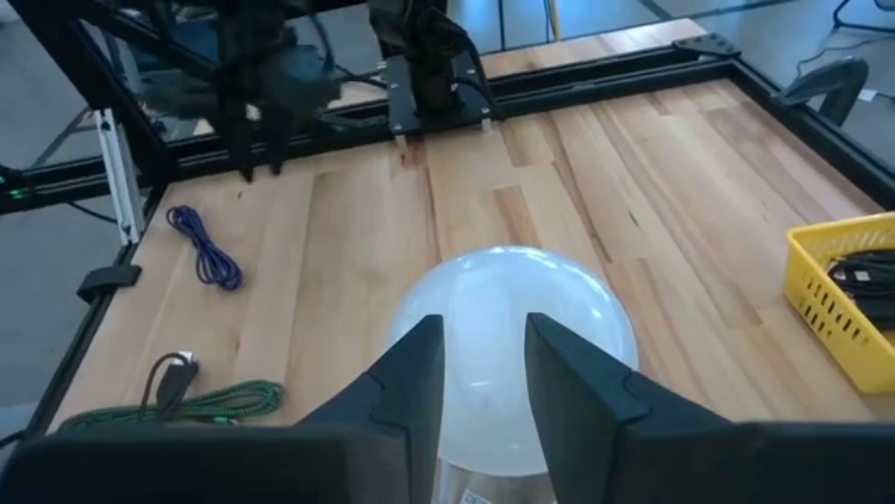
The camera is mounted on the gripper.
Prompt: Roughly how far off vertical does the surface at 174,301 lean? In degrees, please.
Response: 90

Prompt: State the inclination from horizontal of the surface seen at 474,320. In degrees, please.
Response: 5

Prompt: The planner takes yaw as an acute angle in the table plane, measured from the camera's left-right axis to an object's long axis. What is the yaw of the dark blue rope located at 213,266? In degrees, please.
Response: 48

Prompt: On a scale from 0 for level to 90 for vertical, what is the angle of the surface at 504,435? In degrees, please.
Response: 37

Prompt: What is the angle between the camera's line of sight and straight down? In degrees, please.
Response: 43

